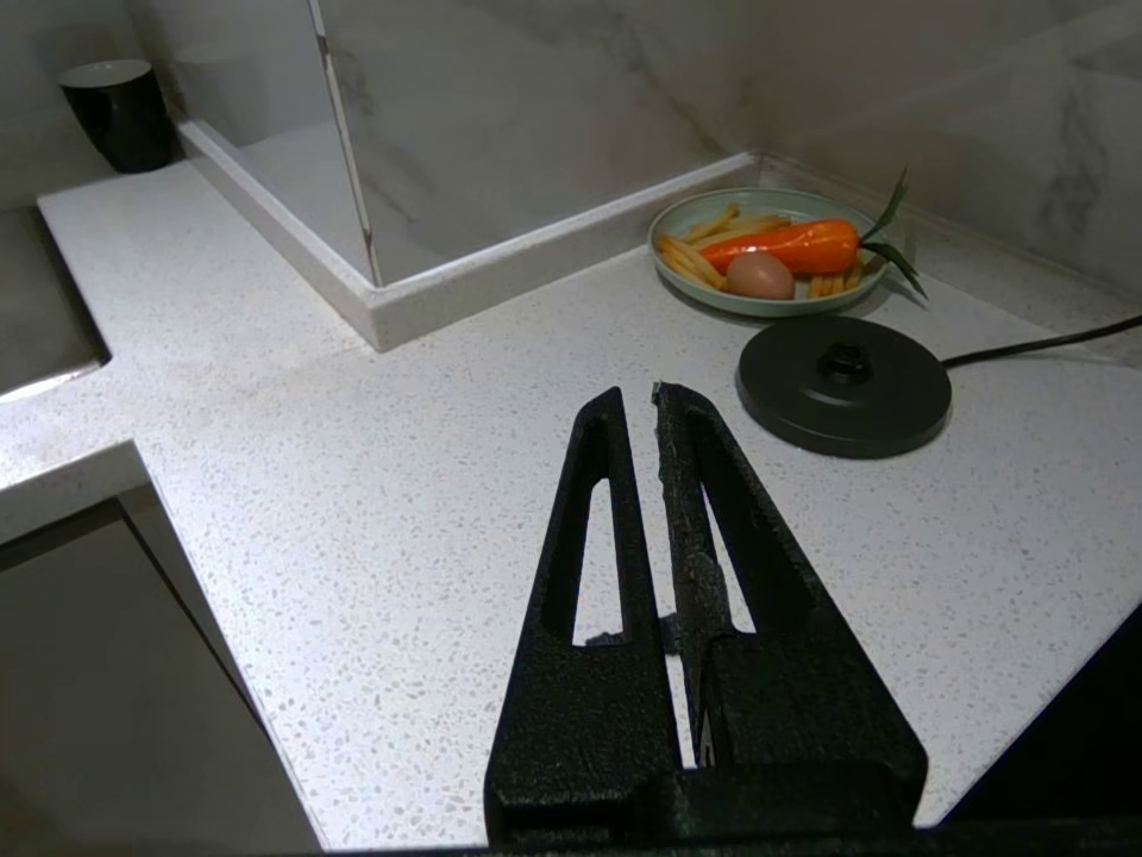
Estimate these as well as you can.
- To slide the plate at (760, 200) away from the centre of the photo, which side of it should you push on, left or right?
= left
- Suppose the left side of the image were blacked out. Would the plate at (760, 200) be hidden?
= no
